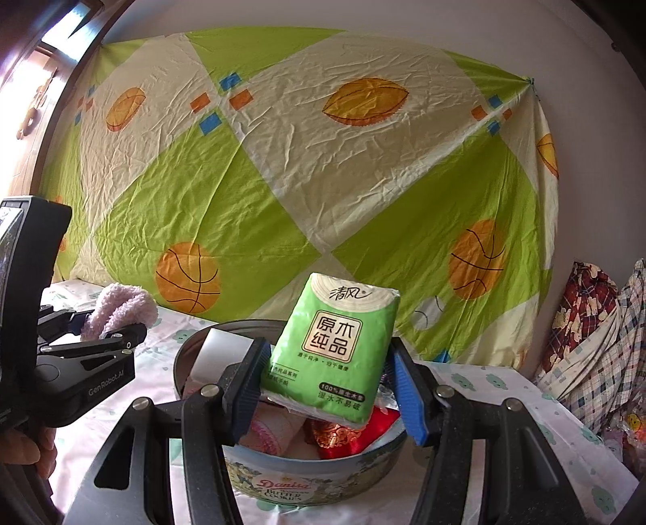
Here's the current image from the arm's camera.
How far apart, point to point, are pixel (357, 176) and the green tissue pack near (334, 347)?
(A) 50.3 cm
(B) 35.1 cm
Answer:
(B) 35.1 cm
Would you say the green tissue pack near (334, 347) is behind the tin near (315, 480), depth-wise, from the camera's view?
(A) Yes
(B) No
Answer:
(B) No
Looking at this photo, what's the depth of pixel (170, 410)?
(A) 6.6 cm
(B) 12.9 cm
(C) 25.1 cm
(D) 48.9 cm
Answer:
(A) 6.6 cm
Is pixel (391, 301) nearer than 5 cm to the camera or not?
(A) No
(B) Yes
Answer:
(A) No
